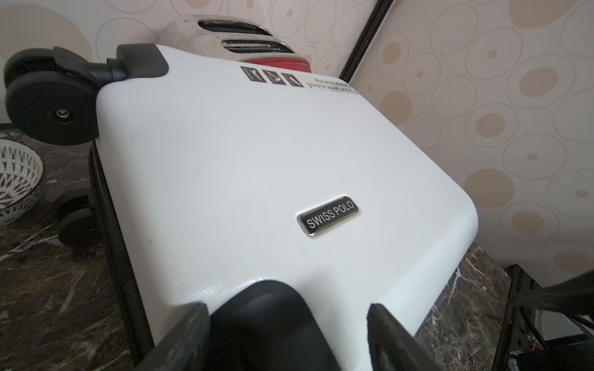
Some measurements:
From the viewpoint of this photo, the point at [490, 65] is 57.8 cm away.
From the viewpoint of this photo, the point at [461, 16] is 59.0 cm away.
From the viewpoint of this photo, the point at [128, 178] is 11.8 cm away.
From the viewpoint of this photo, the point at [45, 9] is 30.3 cm away.
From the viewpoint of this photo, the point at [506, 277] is 59.0 cm away.
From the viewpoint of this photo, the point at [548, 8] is 49.6 cm away.
